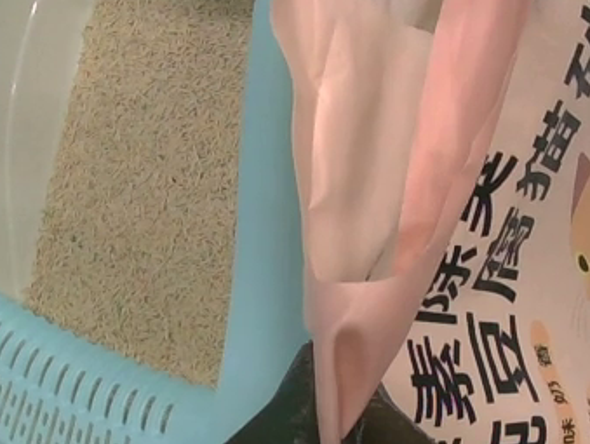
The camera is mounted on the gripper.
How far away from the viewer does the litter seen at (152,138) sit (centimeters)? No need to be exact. ~50 cm
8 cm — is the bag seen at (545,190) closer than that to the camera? Nope
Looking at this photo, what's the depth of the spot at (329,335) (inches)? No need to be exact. ~4 in
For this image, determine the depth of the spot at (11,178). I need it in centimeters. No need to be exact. ~52 cm
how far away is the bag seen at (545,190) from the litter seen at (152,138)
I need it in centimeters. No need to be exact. ~35 cm
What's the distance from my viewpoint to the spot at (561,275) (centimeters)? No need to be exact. ~21 cm
